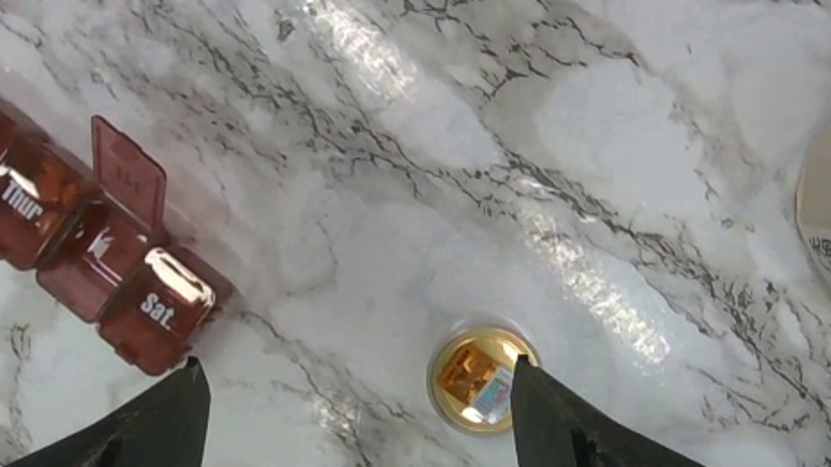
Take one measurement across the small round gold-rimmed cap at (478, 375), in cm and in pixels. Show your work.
True span: about 3.8 cm
Edges: (457, 428), (499, 325)
Span in pixels = sqrt((499 - 457)^2 + (428 - 325)^2) = 111 px
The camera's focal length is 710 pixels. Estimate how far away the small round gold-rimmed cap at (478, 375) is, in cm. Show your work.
Depth = focal length * true span / span in pixels = 710 * 3.8 / 111 = 24.3 cm
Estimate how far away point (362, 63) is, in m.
0.241
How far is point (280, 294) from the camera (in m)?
0.253
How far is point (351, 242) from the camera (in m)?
0.249
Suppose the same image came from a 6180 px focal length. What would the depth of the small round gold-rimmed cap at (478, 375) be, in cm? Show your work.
Depth = focal length * true span / span in pixels = 6180 * 3.8 / 111 = 211.6 cm
